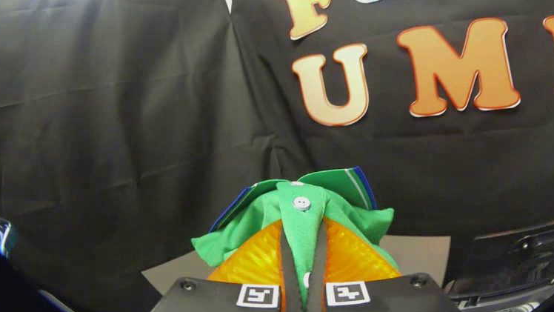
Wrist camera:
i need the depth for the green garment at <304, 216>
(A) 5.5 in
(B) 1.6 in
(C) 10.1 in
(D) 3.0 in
A
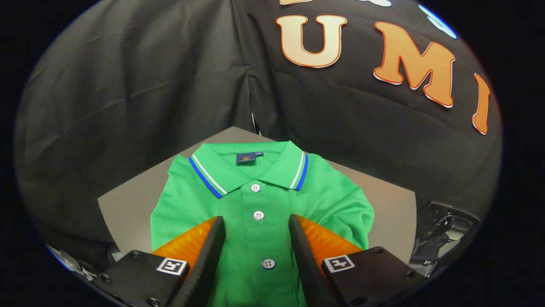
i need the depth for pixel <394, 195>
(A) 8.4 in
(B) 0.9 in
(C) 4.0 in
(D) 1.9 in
A
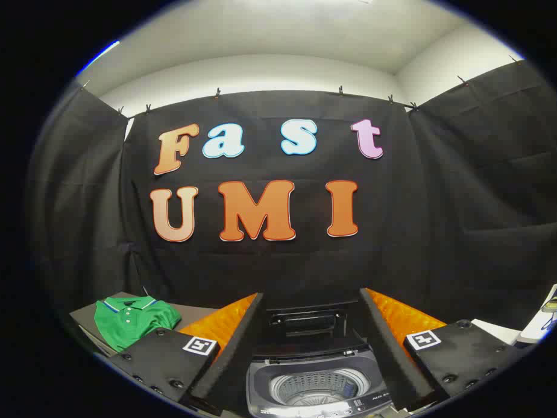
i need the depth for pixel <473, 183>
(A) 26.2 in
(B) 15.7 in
A
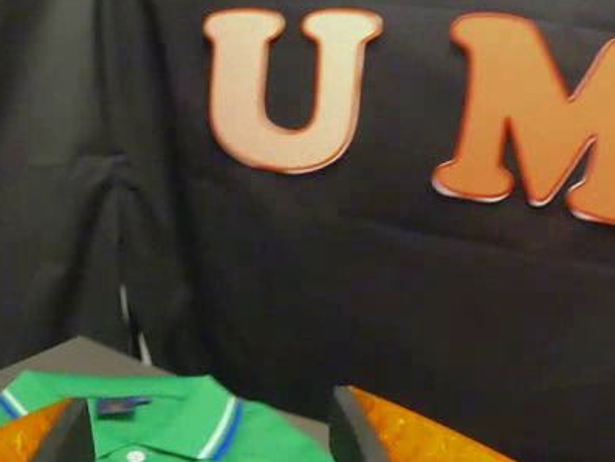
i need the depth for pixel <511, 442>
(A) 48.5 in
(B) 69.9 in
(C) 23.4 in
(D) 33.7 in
D
